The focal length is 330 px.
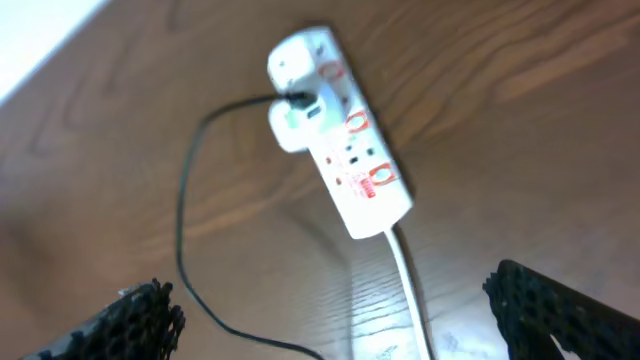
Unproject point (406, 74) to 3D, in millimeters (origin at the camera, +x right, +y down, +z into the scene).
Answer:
(86, -99, 310)

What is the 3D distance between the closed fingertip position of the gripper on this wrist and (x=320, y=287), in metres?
0.275

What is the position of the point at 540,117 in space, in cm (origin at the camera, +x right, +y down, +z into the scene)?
(19.1, -5.2, 27.5)

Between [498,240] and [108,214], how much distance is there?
0.495 m

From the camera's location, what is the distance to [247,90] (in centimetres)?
36.7

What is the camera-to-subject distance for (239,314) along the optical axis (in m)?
0.398

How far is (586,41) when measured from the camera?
261 mm

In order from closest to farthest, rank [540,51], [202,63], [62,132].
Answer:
[540,51], [202,63], [62,132]

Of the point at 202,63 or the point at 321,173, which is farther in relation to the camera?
the point at 202,63

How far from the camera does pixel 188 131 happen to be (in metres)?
0.401

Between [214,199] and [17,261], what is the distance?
43.5cm

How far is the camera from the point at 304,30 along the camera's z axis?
338 millimetres

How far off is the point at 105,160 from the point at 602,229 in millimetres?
572

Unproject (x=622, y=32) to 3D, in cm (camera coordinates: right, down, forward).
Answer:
(24.0, -11.5, 25.3)

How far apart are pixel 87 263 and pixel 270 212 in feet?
1.091

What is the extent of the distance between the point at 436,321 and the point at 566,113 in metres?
0.220

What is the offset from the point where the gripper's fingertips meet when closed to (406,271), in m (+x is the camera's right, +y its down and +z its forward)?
(0.086, 0.054, 0.216)

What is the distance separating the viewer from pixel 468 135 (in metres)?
0.295

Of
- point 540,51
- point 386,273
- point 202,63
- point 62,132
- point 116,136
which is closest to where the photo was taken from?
point 540,51

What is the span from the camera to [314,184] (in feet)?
1.143

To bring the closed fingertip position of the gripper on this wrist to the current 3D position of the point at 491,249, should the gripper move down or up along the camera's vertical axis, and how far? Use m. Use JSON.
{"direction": "down", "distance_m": 0.030}

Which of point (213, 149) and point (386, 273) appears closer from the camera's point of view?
point (386, 273)

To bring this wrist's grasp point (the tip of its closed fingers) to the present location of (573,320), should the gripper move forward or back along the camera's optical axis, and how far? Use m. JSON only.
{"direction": "back", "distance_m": 0.031}

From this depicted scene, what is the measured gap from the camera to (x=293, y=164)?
0.355 metres

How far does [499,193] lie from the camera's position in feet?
0.950

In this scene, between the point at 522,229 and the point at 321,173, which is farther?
the point at 321,173

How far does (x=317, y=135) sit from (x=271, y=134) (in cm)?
9.1
